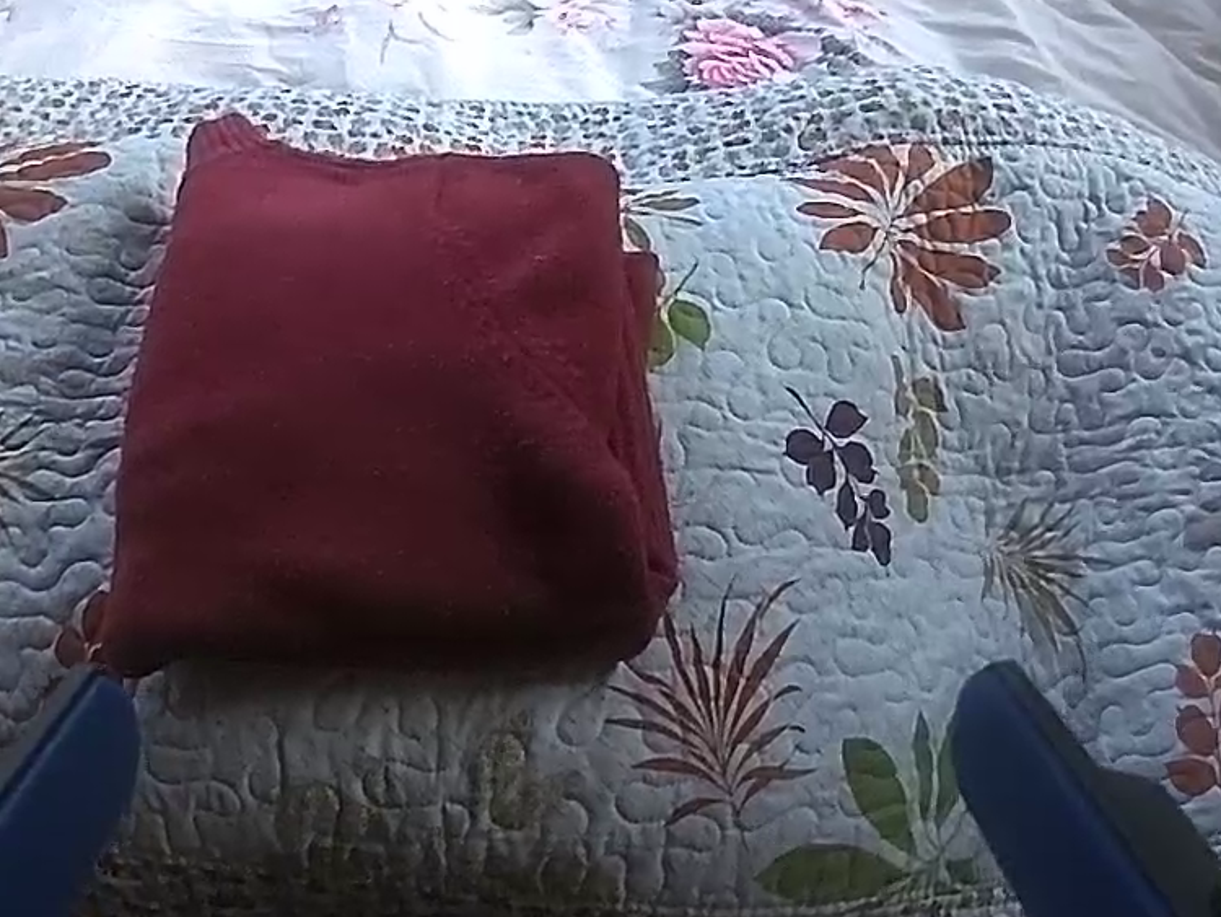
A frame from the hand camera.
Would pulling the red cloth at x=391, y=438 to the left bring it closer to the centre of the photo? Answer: no
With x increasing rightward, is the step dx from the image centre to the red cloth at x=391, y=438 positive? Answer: no
